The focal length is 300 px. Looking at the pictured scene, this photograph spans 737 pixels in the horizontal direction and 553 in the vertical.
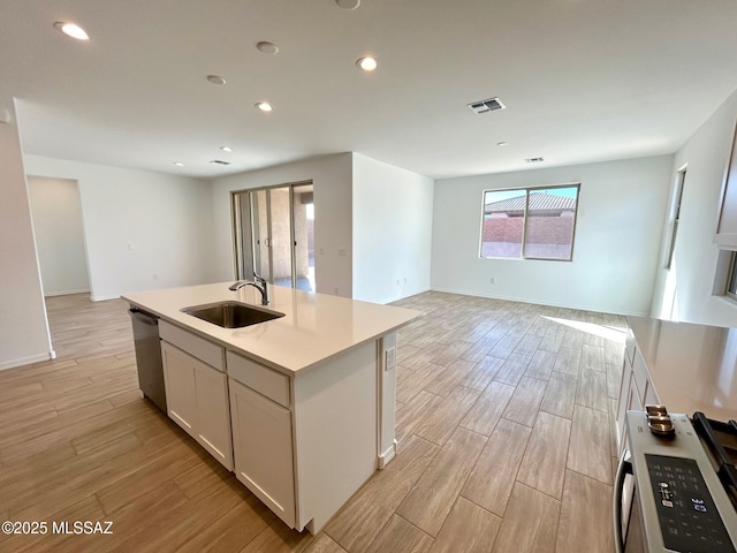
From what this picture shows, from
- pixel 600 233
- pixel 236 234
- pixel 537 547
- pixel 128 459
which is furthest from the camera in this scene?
pixel 236 234

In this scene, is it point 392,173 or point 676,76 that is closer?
point 676,76

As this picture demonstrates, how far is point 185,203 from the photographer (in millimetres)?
6938

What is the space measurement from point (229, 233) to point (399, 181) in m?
4.12

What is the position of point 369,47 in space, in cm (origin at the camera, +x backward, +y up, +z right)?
(-201, 154, 0)

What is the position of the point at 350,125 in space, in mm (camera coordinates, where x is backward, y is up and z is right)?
(-3432, 1740, -205)

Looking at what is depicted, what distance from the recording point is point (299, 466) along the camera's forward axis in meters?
1.26

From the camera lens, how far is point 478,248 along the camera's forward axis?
21.2 ft

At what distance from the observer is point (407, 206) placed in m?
6.07

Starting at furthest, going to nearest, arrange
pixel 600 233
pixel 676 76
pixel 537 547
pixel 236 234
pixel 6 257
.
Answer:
pixel 236 234 → pixel 600 233 → pixel 6 257 → pixel 676 76 → pixel 537 547

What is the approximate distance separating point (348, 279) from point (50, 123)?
4071 mm

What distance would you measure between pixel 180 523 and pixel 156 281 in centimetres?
651

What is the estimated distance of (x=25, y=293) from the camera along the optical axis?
3096mm

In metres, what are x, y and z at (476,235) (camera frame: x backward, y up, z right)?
(-6.46, 0.88, 2.33)

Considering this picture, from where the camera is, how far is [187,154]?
486cm

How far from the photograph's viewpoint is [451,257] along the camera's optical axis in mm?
6848

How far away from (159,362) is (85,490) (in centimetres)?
75

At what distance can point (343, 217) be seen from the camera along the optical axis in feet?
15.9

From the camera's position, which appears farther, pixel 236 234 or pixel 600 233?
pixel 236 234

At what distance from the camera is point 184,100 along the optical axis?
2832 mm

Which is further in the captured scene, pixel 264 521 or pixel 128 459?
pixel 128 459

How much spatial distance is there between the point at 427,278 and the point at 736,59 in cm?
544

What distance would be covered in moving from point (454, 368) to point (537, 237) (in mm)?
4087
